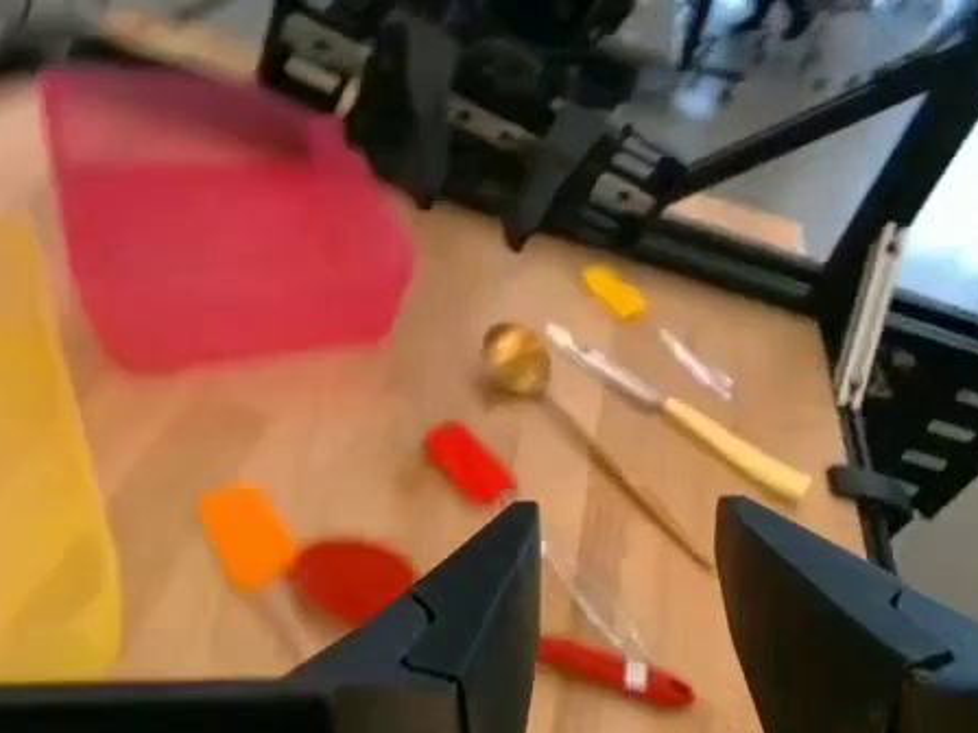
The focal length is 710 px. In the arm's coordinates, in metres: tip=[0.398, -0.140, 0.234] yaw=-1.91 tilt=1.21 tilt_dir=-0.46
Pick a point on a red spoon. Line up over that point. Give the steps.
Red spoon: pixel (350, 577)
Where the gripper would land: below the image
Gap right in the image ≈ -0.043 m
Gap up in the image ≈ 0.127 m
Image right, in the arm's axes = (cos(yaw), sin(yaw)) = (cos(-1.91), sin(-1.91)) = (-0.333, -0.943)
Image up, in the arm's axes = (-sin(yaw), cos(yaw)) = (0.943, -0.333)
Move = gap right × image right + gap up × image up = -0.043 × (-0.333, -0.943) + 0.127 × (0.943, -0.333) = (0.134, -0.002) m
Target = tip + move = (0.398, -0.140) + (0.134, -0.002) = (0.532, -0.142) m
Length of the move = √(0.134² + (-0.002)²) = 0.134 m
Lined up to begin with (within 0.02 m)? 0.134 ≥ 0.02, so no
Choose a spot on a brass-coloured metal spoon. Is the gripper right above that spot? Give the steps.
Brass-coloured metal spoon: pixel (516, 358)
Where the gripper would land: below the image
Gap right in the image ≈ 0.027 m
Gap up in the image ≈ 0.299 m
Image right, in the arm's axes = (cos(yaw), sin(yaw)) = (cos(-1.91), sin(-1.91)) = (-0.333, -0.943)
Image up, in the arm's axes = (-sin(yaw), cos(yaw)) = (0.943, -0.333)
Move = gap right × image right + gap up × image up = 0.027 × (-0.333, -0.943) + 0.299 × (0.943, -0.333) = (0.273, -0.125) m
Target = tip + move = (0.398, -0.140) + (0.273, -0.125) = (0.671, -0.265) m
Length of the move = √(0.273² + (-0.125)²) = 0.300 m
Lined up (within 0.02 m)? 0.300 ≥ 0.02, so no
